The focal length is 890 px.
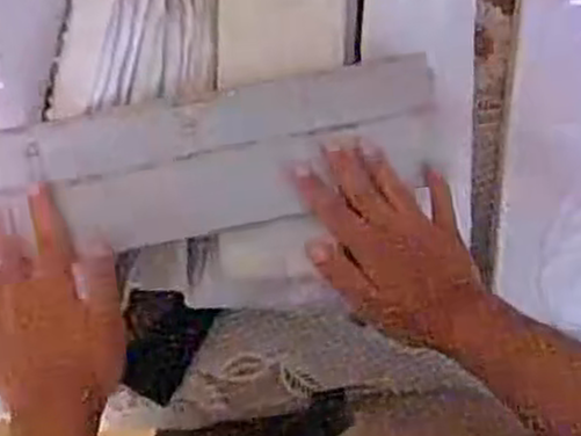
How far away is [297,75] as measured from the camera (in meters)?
0.632

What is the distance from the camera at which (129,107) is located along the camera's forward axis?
1.998 ft

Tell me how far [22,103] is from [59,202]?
0.100 metres

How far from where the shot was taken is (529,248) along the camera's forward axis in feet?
2.155

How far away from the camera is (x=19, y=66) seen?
26.06 inches

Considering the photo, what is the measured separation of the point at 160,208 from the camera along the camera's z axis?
625 millimetres

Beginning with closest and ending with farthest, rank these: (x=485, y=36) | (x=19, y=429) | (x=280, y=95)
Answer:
(x=19, y=429)
(x=280, y=95)
(x=485, y=36)

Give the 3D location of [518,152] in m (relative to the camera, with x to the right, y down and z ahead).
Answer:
(0.174, -0.050, 0.667)

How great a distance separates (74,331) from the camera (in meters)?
0.575

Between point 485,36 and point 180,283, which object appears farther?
point 485,36

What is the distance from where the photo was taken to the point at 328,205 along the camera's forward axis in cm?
60.3

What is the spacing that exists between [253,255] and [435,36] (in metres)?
0.212

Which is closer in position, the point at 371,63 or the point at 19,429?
the point at 19,429

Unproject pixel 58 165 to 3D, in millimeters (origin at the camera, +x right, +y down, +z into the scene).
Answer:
(-153, -35, 608)

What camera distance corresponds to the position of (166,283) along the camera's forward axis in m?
0.646

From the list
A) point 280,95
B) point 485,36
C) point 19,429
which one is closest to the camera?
point 19,429

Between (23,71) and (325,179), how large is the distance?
0.235 meters

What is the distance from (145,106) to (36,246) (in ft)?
0.388

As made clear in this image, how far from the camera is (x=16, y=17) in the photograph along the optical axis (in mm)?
653

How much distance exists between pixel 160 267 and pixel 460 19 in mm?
292

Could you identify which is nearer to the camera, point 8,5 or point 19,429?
point 19,429

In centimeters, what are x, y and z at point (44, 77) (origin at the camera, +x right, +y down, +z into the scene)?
(-17.8, -10.2, 67.2)

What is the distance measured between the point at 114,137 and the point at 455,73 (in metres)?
0.250
